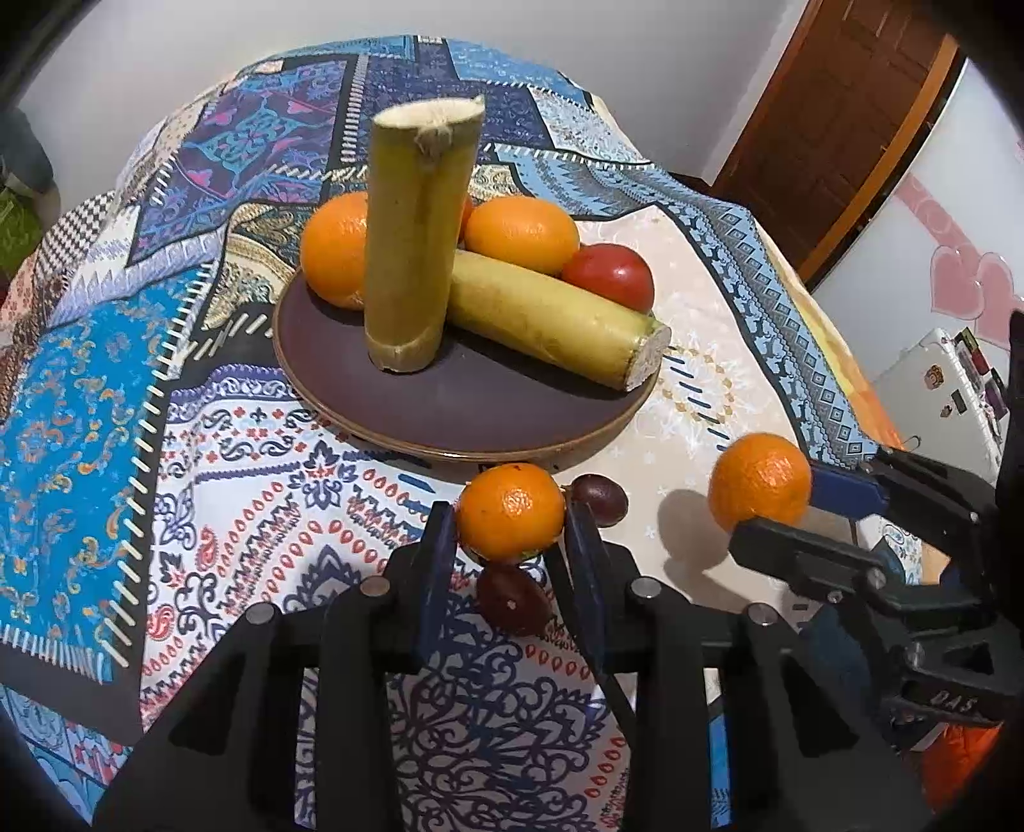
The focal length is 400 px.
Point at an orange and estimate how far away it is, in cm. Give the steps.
Location: (510, 512)
Endpoints: (510, 464), (510, 562)
Span in the image = 562 - 464 = 98 px
True span ~ 3.1 cm
Depth = focal length * true span / span in the image = 400 * 3.1 / 98 = 12.7 cm
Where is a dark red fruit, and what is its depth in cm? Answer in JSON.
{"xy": [513, 605], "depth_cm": 11.3}
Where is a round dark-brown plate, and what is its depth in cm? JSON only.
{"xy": [485, 402], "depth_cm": 16.7}
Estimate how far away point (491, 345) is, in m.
0.187
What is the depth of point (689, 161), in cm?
168.7
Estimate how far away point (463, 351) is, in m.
0.183
